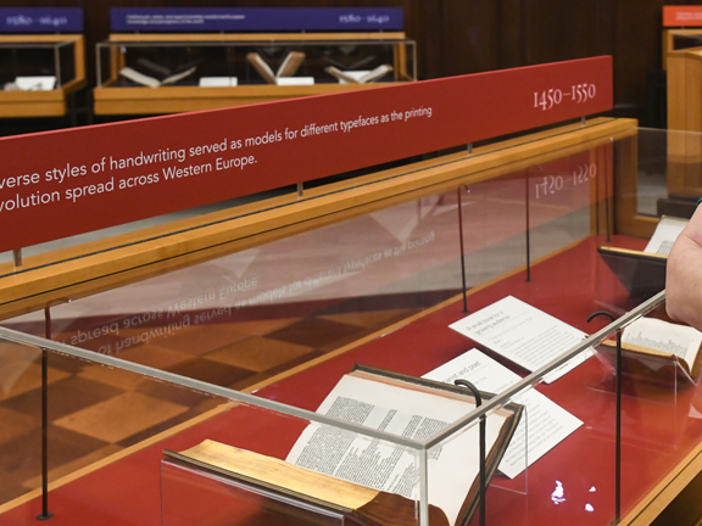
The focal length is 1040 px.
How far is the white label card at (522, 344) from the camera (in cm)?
207.8
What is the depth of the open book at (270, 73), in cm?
693.0
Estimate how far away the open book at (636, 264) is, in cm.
238.5
